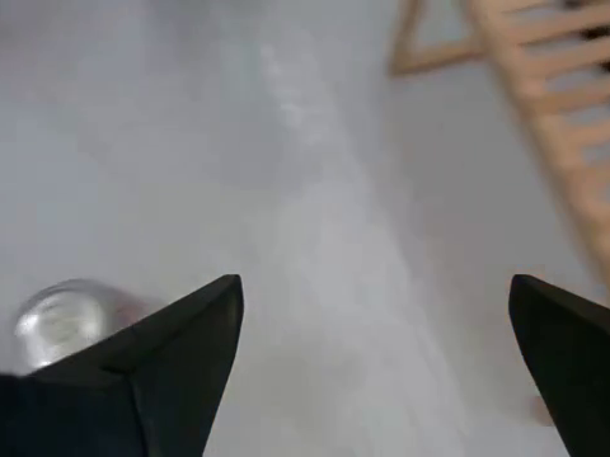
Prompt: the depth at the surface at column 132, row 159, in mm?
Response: 424 mm

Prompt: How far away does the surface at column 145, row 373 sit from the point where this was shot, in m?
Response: 0.068 m

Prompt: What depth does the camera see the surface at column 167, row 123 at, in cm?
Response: 43.5 cm

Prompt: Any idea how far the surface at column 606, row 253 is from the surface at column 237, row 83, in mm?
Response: 377 mm

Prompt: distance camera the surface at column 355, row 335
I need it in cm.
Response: 37.5 cm

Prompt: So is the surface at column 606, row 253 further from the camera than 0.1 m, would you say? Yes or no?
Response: yes

